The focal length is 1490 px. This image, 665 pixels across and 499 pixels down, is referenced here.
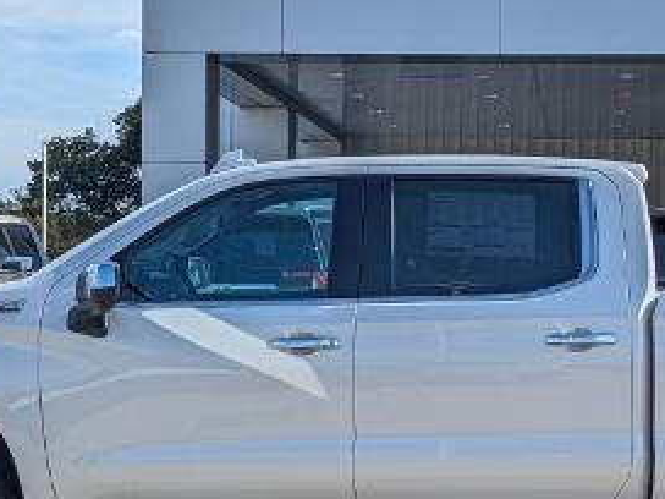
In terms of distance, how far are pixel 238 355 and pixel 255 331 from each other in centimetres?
12

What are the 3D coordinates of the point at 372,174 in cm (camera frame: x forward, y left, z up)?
(618, -17, 31)

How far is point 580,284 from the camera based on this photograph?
5.89m

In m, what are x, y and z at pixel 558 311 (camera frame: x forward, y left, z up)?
(5.83, -0.89, -0.25)

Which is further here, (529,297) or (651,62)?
(651,62)

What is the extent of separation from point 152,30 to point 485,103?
7.18 metres

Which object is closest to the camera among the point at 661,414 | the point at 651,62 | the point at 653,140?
the point at 661,414

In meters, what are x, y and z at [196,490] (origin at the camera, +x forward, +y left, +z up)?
(5.88, 0.54, -0.95)

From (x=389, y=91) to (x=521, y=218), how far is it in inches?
564

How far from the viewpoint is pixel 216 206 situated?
241 inches

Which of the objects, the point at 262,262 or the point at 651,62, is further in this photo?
the point at 651,62

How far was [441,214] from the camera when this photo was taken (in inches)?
241

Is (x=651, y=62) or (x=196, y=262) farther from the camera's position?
(x=651, y=62)

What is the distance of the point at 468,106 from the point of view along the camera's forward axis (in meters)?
22.1

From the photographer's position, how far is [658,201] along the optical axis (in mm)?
27526

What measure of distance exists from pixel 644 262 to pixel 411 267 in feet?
3.08

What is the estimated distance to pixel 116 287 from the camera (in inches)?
228

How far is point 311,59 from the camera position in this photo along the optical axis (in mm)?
16440

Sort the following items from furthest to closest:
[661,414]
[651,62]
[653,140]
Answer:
[653,140] > [651,62] > [661,414]

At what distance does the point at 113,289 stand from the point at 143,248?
13.5 inches

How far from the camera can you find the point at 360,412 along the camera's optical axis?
5821 mm

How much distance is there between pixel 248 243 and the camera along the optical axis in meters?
6.11

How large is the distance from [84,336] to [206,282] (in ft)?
1.74
